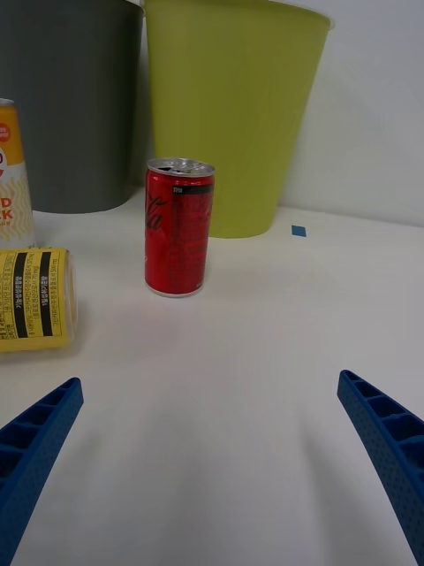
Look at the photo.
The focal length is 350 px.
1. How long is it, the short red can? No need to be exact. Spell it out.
Eleven centimetres
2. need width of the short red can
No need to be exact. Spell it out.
Five centimetres
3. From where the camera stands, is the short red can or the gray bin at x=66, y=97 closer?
The short red can
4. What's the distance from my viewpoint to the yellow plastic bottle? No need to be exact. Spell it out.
Nineteen centimetres
